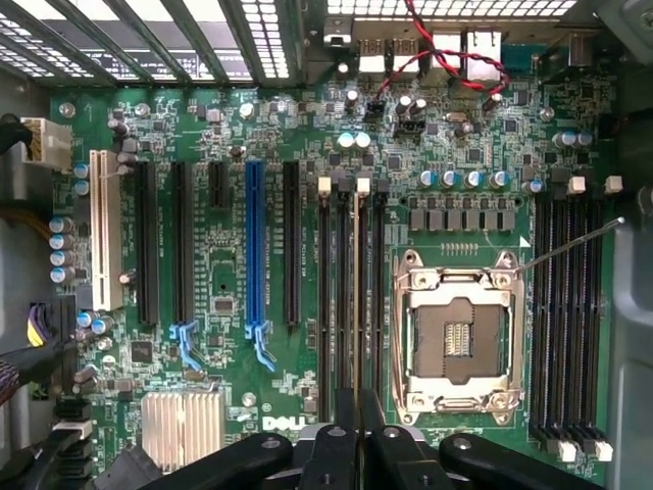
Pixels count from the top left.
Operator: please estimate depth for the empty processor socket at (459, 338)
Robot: 23.3 centimeters.
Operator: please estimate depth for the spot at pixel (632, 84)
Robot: 22.0 centimeters.
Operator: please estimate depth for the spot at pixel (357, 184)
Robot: 21.1 centimeters.
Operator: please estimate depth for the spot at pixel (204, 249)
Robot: 23.0 centimeters.
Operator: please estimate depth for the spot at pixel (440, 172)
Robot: 23.0 centimeters.
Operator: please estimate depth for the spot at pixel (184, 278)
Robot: 22.7 centimeters.
